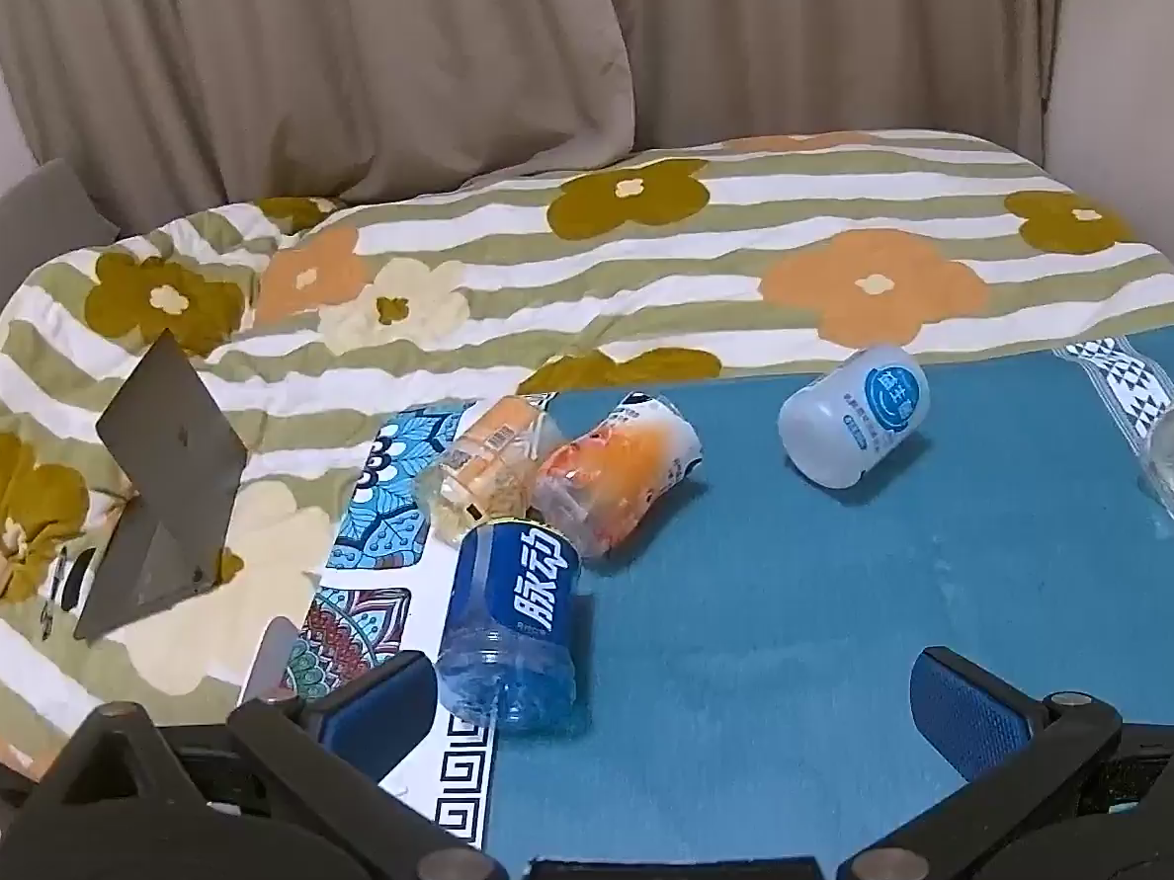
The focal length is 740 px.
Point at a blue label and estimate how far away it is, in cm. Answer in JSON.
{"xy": [887, 388], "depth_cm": 39.3}
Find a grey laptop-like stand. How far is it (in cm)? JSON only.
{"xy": [163, 429], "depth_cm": 66.0}
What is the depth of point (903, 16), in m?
1.226
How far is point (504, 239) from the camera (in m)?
1.103
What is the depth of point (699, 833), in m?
0.292
